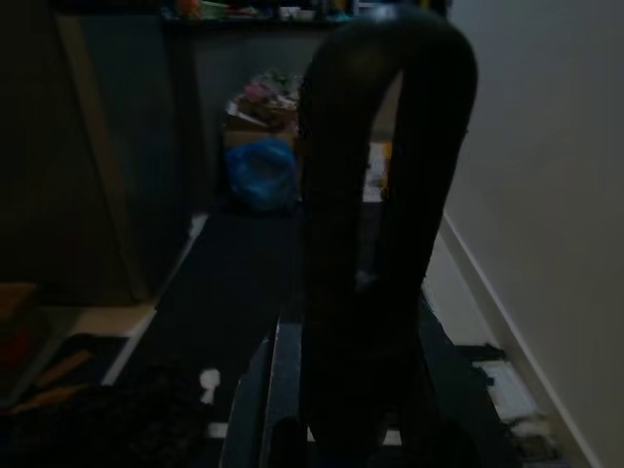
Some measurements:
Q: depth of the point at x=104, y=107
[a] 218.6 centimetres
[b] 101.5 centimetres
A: [b]
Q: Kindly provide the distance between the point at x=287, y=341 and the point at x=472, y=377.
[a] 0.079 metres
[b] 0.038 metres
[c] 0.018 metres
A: [b]
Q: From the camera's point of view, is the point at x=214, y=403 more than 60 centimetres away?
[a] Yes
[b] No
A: [a]
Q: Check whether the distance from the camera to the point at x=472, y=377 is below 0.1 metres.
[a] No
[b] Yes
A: [b]
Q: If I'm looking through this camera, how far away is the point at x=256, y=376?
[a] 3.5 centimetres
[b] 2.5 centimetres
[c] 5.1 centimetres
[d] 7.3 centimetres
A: [d]
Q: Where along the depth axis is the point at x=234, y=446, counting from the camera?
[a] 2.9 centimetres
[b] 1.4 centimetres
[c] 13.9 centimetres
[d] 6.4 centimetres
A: [d]
